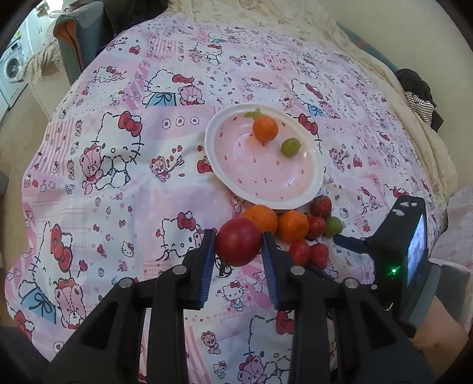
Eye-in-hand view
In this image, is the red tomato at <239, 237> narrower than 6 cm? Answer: Yes.
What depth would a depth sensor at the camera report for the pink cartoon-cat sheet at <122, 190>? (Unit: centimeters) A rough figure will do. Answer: About 19 cm.
